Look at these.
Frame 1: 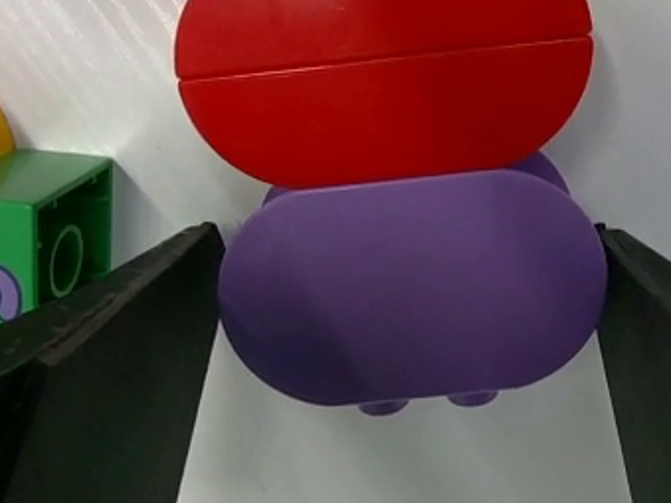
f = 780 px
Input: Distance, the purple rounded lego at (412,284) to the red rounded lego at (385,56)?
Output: 3.5 cm
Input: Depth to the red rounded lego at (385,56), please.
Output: 11.2 cm
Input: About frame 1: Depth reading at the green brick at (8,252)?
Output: 12.4 cm
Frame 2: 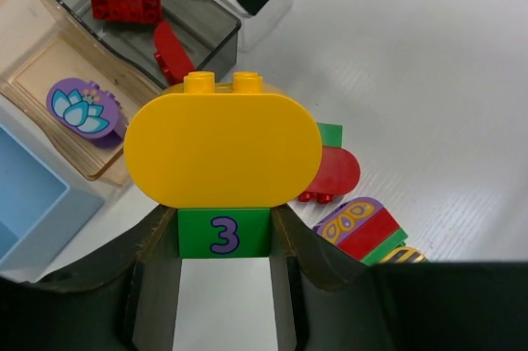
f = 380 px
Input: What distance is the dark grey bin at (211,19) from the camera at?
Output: 32.7 cm
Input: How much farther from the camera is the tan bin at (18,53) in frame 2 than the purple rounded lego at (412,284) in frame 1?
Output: 22.1 cm
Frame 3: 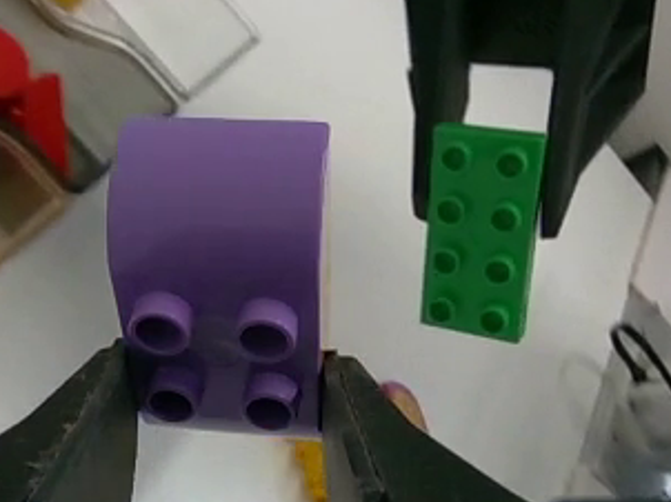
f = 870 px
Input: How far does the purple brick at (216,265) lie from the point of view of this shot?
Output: 12.3 cm
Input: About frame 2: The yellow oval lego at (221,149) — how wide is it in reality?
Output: 4.0 cm
